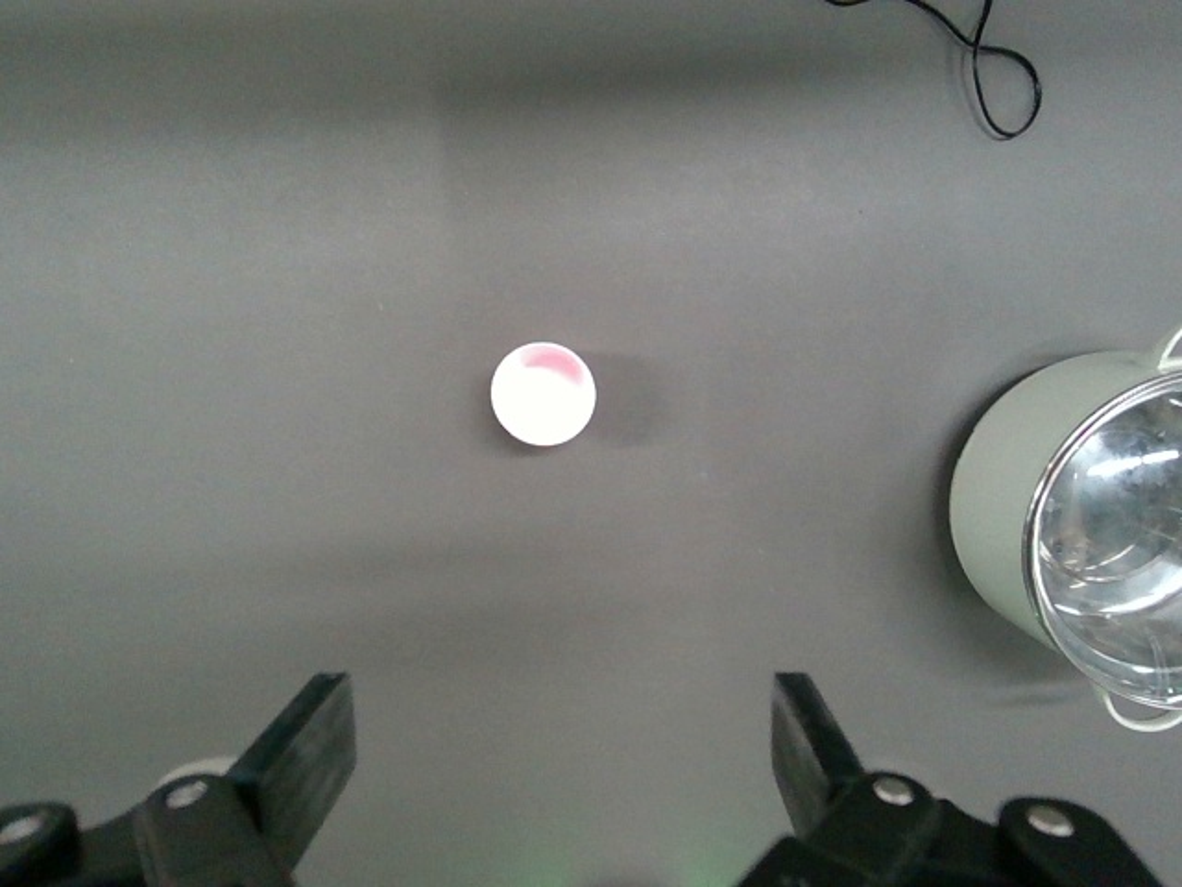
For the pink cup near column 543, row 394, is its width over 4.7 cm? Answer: Yes.
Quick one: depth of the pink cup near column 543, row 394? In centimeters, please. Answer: 59.3 cm.
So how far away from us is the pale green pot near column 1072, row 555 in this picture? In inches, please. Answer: 23.6 in.
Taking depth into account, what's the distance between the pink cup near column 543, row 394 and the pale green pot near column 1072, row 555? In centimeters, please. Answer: 46.7 cm.
